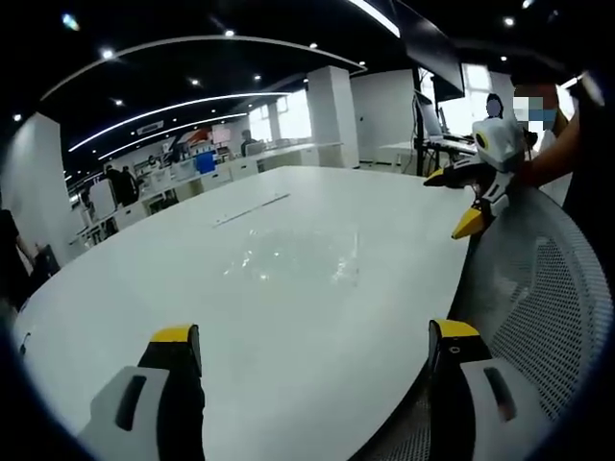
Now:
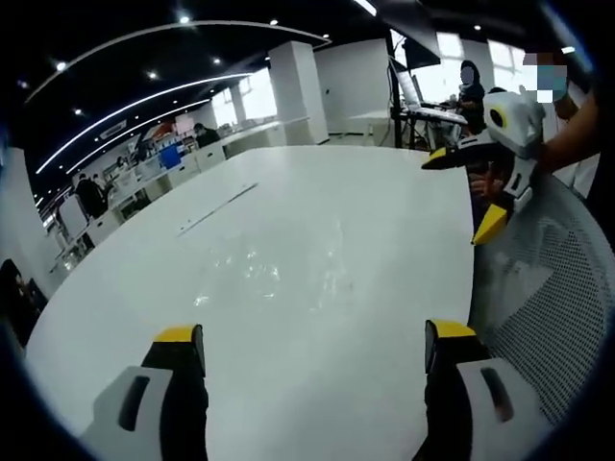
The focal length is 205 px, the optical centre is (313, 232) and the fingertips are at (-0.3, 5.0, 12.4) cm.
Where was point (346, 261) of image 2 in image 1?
[360, 267]
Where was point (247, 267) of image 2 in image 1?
[265, 267]
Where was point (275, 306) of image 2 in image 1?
[290, 303]
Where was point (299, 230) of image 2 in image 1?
[319, 236]
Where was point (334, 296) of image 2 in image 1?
[345, 297]
